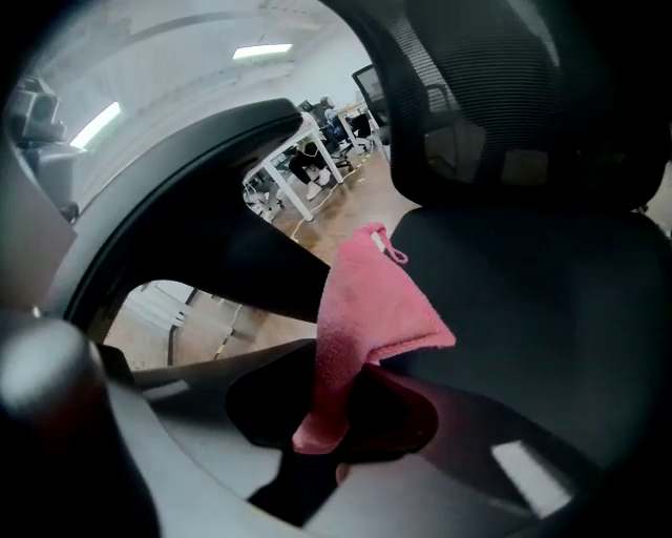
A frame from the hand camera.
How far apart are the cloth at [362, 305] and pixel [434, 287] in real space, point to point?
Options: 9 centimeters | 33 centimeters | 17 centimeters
9 centimeters
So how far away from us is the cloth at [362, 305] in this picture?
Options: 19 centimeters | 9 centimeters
9 centimeters
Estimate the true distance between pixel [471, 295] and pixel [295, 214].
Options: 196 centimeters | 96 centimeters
196 centimeters
